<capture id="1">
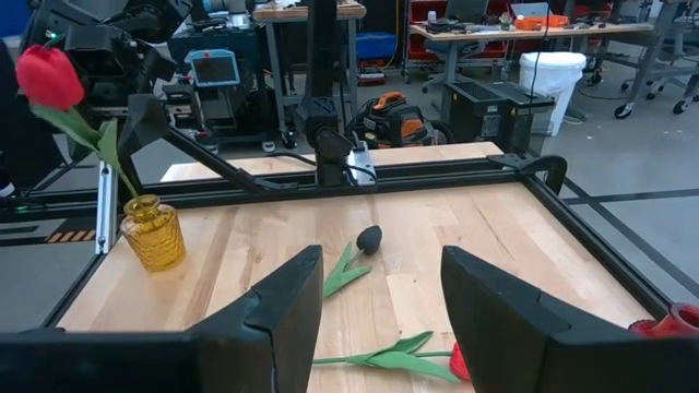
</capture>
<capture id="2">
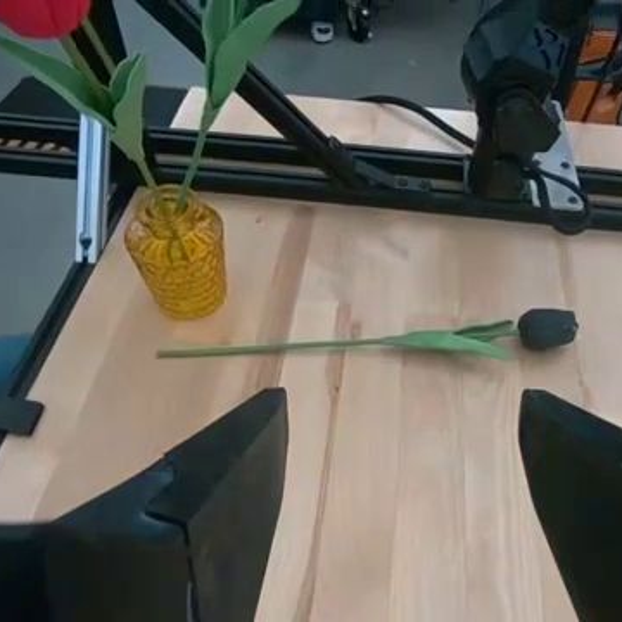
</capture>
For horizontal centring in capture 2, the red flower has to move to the right.
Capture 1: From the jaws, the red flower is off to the left as seen in the photo.
